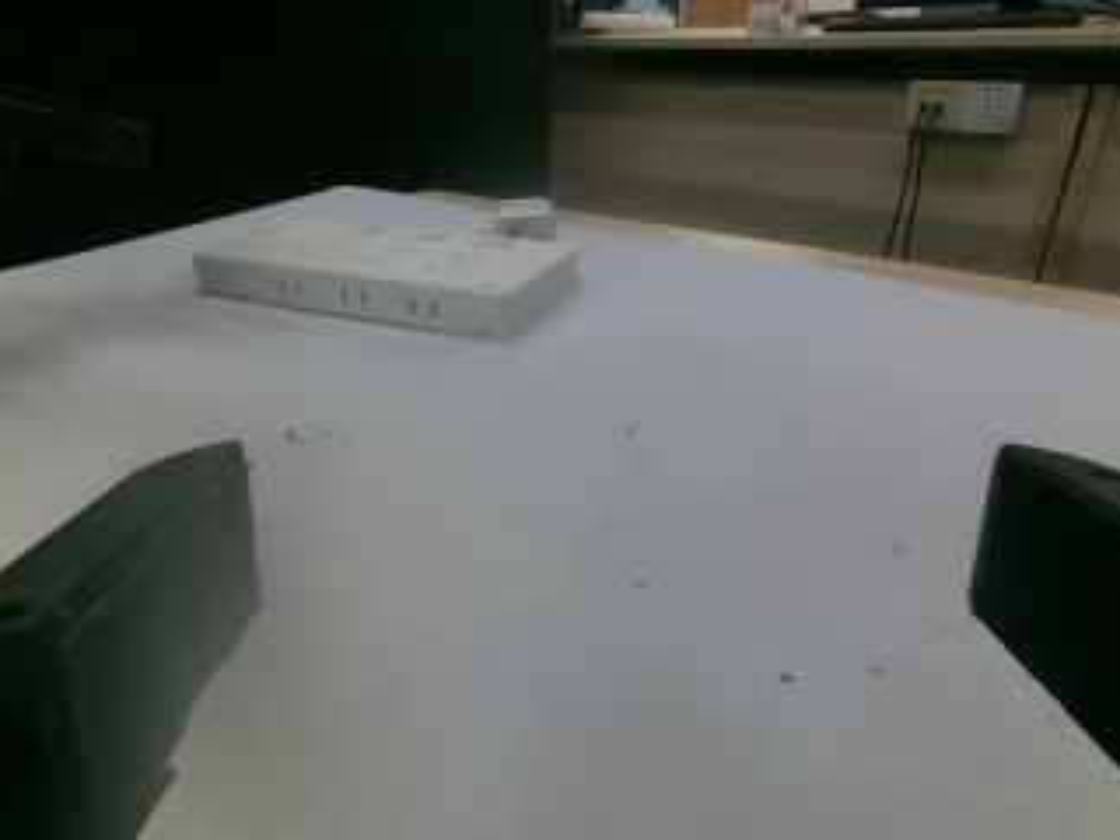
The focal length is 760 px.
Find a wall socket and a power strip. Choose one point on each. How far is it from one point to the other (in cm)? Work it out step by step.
Wall socket: pixel (978, 106), depth ≈ 130.7 cm
Power strip: pixel (386, 274), depth ≈ 39.2 cm
Difference across the image ≈ 95.7 cm
Depth difference = 130.7 - 39.2 = 91.5 cm
Distance = √(difference across the image² + depth difference²) = √(95.7² + 91.5²) = 132.4 cm
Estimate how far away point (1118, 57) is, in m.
1.185
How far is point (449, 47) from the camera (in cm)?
105.2
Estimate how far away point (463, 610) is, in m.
0.207
